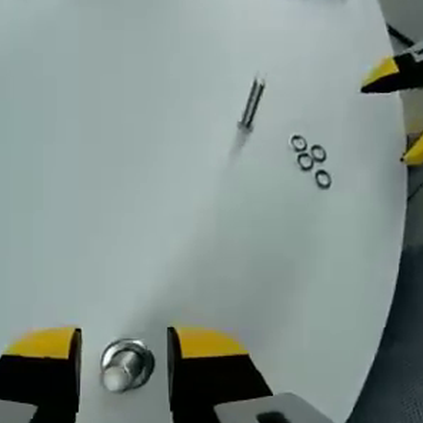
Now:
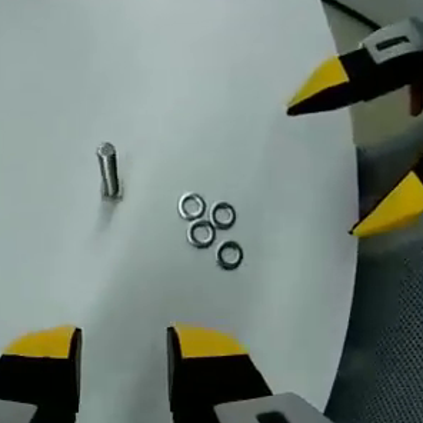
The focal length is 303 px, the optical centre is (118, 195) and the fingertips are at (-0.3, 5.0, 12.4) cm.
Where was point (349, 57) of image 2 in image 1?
[399, 58]
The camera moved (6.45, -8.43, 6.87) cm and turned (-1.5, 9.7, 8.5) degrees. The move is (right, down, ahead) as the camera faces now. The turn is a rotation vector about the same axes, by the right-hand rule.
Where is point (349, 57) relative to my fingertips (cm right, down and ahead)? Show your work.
Match in image 1: (399, 58)
Lens distortion: too large to triangulate
Depth by eye ≈ 13.1 cm
Right of the camera ≈ 14.1 cm
Down from the camera ≈ -8.5 cm
Offset = (right, down, depth) - fingertips = (14.1, -8.5, 13.1) - (-0.3, 5.0, 12.4) = (14.4, -13.5, 0.7) cm
If I closed now, would that point be between the fingertips? no
